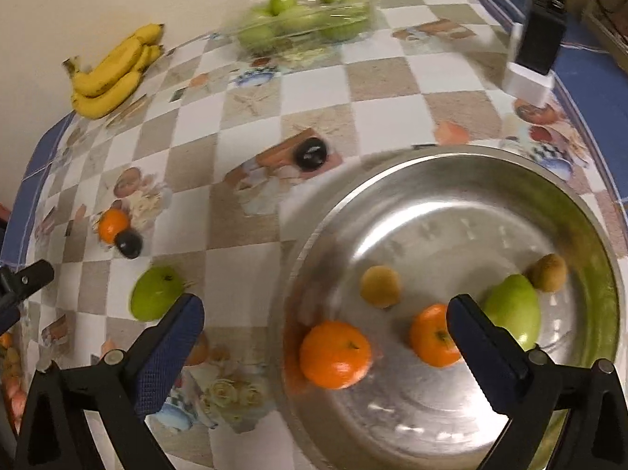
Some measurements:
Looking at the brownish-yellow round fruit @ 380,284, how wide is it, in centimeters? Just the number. 2.4
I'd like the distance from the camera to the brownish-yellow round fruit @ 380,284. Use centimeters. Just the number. 16.3
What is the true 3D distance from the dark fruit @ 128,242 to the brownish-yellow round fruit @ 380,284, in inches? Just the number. 8.7
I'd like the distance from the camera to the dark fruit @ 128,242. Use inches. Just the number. 8.7
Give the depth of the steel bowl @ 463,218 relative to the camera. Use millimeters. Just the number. 182
